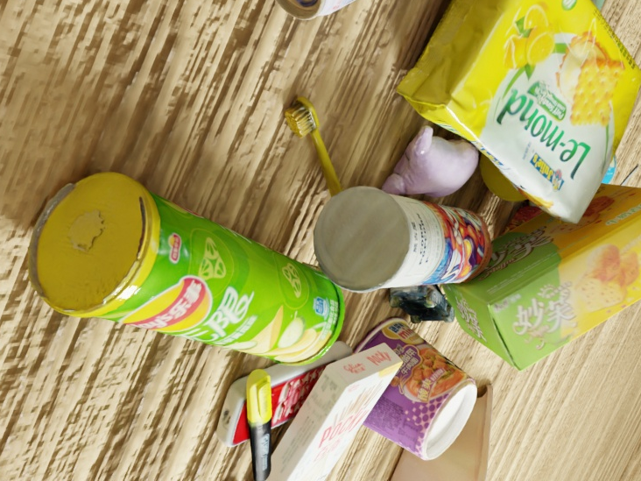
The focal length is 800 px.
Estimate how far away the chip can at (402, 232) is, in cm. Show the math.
Edge pixels: (313, 246), (488, 229)
Physical size across the view ≈ 13.9 cm
Size in pixels = √((488 − 313)² + (246 − 229)²) = 176 px
Depth = focal length × physical size ÷ size in pixels = 800 × 13.9 ÷ 176 = 63.2 cm
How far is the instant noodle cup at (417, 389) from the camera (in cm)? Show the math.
Edge pixels: (356, 347), (458, 436)
Physical size across the view ≈ 12.7 cm
Size in pixels = √((458 − 356)² + (436 − 347)²) = 135 px
Depth = focal length × physical size ÷ size in pixels = 800 × 12.7 ÷ 135 = 75.3 cm
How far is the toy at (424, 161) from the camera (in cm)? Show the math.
Edge pixels: (430, 126), (387, 192)
Physical size across the view ≈ 6.6 cm
Size in pixels = √((430 − 387)² + (192 − 126)²) = 79 px
Depth = focal length × physical size ÷ size in pixels = 800 × 6.6 ÷ 79 = 66.8 cm
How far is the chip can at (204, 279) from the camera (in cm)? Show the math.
Edge pixels: (32, 231), (343, 299)
Physical size across the view ≈ 18.9 cm
Size in pixels = √((343 − 32)² + (299 − 231)²) = 318 px
Depth = focal length × physical size ÷ size in pixels = 800 × 18.9 ÷ 318 = 47.5 cm
